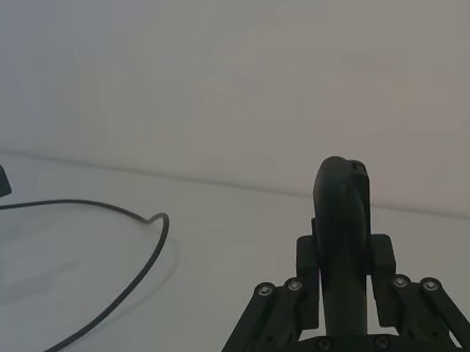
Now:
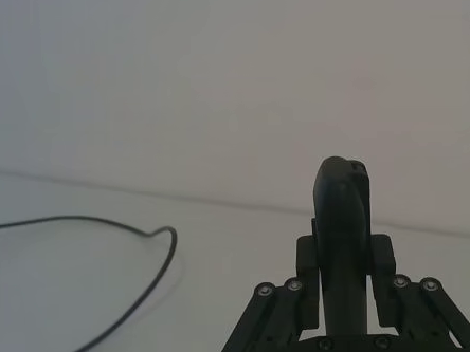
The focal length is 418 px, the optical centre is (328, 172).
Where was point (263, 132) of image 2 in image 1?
[260, 115]
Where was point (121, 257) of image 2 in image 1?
[117, 241]
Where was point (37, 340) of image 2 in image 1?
[33, 324]
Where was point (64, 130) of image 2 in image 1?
[56, 114]
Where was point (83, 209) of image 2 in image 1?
[77, 195]
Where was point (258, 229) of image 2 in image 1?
[256, 214]
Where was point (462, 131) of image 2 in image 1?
[462, 113]
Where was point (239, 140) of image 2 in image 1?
[236, 123]
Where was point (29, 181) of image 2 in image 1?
[21, 167]
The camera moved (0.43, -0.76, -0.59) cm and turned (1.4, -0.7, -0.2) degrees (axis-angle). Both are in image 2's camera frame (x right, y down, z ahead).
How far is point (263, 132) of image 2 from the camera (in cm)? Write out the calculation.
Same point in image 1: (260, 115)
Lens distortion: small
Without the rotation = (260, 115) rotated by (-1.4, 0.7, 0.2) degrees = (266, 125)
Disparity in y = 125 - 132 = -7 px, too small to triangulate
Depth by eye ≈ 51.0 cm
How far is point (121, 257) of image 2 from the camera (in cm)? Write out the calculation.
Same point in image 1: (117, 241)
Lens distortion: small
Without the rotation = (117, 241) rotated by (-1.4, 0.7, 0.2) degrees = (122, 250)
Disparity in y = 250 - 257 = -7 px, too small to triangulate
Depth by eye ≈ 43.0 cm
